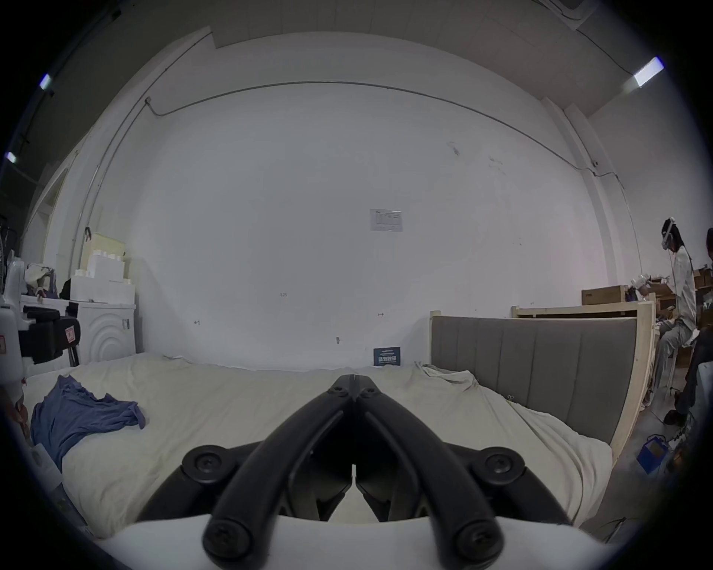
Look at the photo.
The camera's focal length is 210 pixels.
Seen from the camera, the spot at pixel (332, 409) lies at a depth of 0.07 m.
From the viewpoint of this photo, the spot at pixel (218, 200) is 1.26 m away.
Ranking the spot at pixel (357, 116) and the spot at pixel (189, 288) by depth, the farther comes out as the spot at pixel (357, 116).
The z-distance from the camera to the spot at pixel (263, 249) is 1.28 m.
